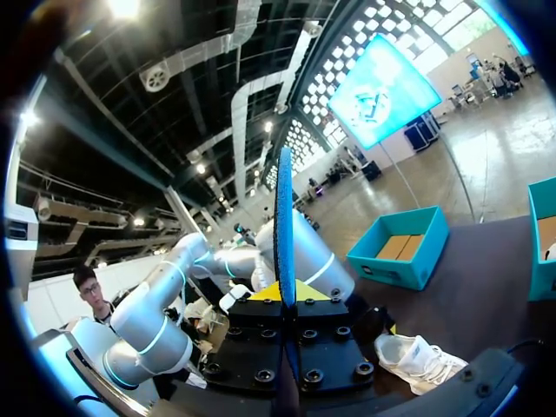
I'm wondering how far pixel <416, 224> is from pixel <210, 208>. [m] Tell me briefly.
In the real scene, pixel <210, 208> and pixel <416, 224> are separated by 7.90 m, point to point.
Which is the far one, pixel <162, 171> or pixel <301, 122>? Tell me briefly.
Depth comparison of pixel <162, 171> and pixel <301, 122>: the farther is pixel <301, 122>.
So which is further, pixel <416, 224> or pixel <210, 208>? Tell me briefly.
As for pixel <416, 224> and pixel <210, 208>, the farther away is pixel <210, 208>.
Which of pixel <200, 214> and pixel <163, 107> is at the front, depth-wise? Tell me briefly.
Of pixel <200, 214> and pixel <163, 107>, the one in front from the camera's view is pixel <163, 107>.
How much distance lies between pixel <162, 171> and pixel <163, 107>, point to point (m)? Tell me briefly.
From pixel <162, 171> to pixel <163, 107> it is 2.55 m.
